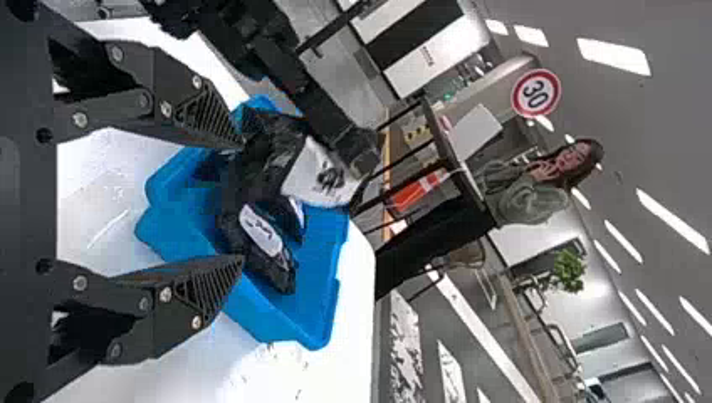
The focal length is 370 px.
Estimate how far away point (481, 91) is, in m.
5.439
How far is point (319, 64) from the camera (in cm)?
411.2
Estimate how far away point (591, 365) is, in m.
6.919
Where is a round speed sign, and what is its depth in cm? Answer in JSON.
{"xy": [534, 93], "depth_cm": 327.7}
